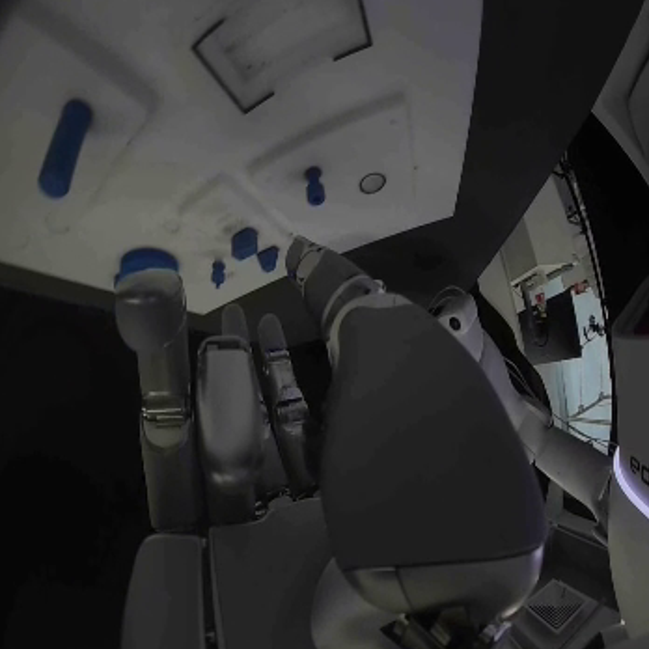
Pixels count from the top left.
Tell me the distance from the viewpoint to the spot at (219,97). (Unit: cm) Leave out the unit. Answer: 11.4
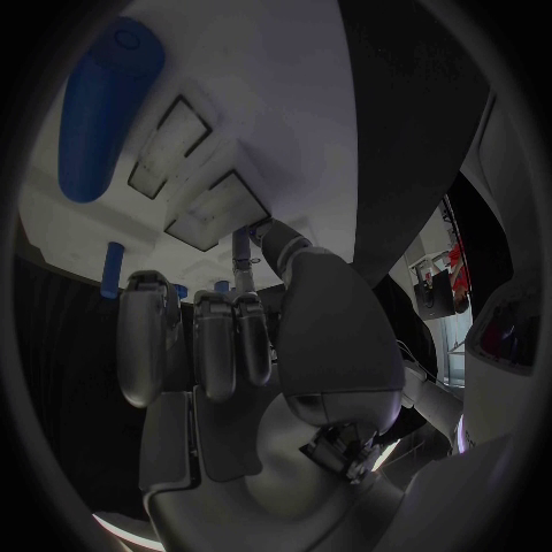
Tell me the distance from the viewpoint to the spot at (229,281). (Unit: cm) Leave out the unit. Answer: 24.5
